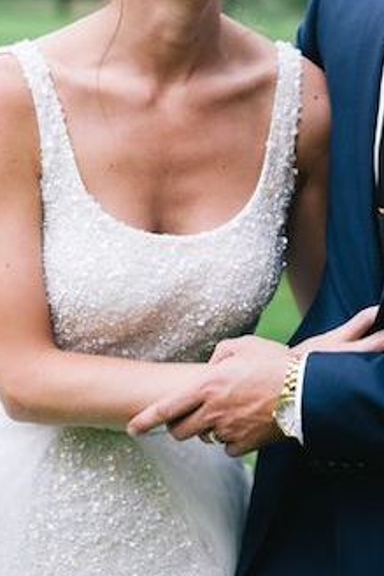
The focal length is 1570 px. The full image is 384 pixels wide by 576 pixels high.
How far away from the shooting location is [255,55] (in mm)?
3164

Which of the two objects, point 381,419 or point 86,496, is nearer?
point 381,419

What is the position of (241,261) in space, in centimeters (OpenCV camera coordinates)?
(9, -5, 304)

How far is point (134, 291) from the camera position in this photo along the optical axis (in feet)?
9.72

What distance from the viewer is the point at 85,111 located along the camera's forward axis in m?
2.96

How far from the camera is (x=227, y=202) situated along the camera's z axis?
307 centimetres

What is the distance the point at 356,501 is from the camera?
113 inches

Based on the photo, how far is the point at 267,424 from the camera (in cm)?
272

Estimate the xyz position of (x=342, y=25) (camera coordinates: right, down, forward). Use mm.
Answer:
(297, -519, 3070)

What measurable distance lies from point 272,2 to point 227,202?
1419 inches

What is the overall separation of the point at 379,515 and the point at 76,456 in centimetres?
65

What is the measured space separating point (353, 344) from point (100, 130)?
2.11 feet

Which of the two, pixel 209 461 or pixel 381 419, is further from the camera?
pixel 209 461

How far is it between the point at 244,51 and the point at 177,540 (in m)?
0.99

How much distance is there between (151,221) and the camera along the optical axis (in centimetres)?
303

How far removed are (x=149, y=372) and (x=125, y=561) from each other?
471 millimetres

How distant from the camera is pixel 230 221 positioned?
10.0 feet

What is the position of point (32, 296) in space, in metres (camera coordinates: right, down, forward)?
(-0.29, 0.02, 2.88)

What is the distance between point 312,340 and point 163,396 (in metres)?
0.28

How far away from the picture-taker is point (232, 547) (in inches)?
126
